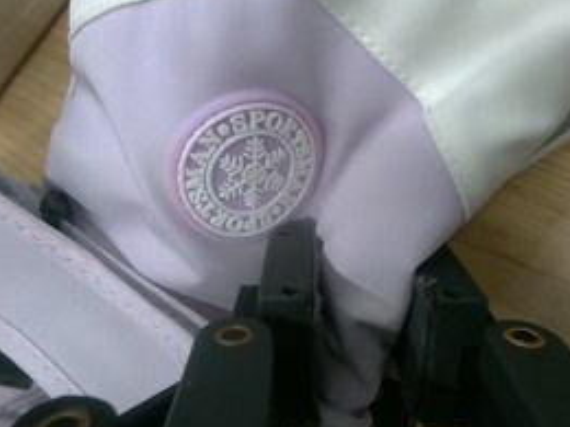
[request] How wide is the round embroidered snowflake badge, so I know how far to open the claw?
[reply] 2.6 cm
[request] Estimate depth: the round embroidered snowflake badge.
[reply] 8.3 cm
